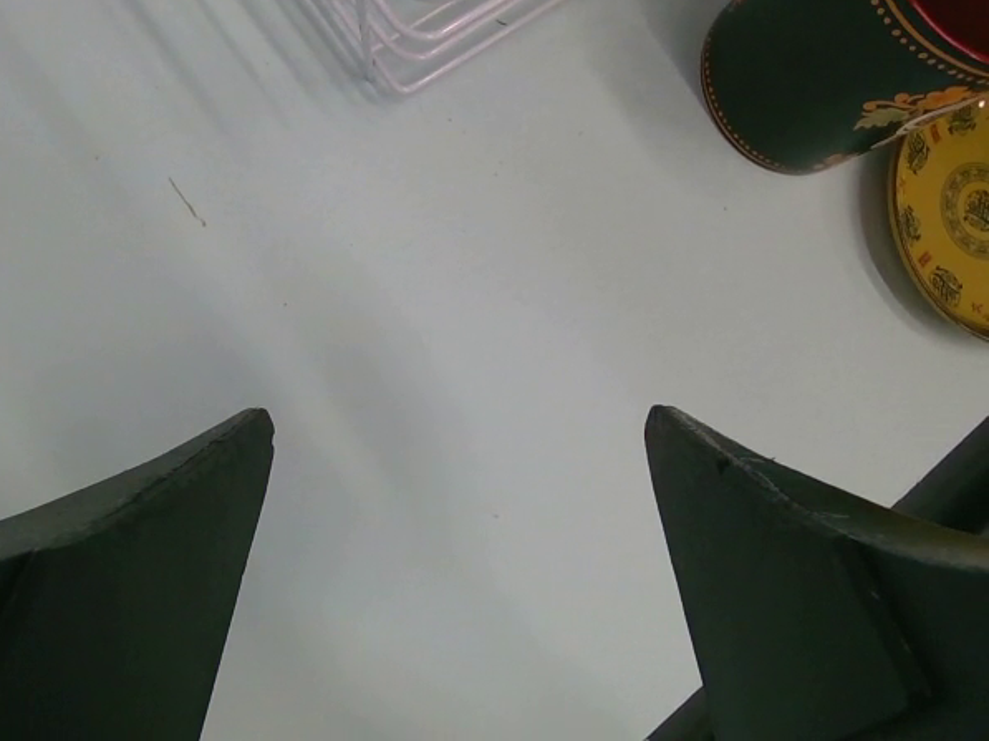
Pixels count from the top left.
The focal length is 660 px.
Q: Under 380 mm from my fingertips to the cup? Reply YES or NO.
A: YES
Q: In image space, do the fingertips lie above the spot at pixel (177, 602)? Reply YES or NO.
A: YES
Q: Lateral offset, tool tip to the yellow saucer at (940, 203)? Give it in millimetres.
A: right 254 mm
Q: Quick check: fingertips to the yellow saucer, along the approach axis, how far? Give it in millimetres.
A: 189 mm
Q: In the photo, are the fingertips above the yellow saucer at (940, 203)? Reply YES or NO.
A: NO
